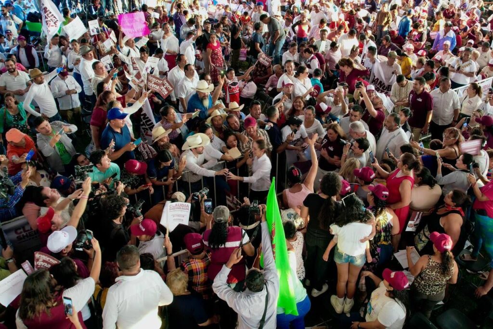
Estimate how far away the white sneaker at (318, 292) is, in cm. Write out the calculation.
Edge pixels: (310, 294), (328, 287)
Physical size parallel to the image plane ≈ 22.7 cm
Apparent size = √((328 − 310)² + (294 − 287)²) = 19 px
Focal length ≈ 390 px
Depth = focal length × physical size / apparent size = 390 × 22.7 / 19 = 465.9 cm
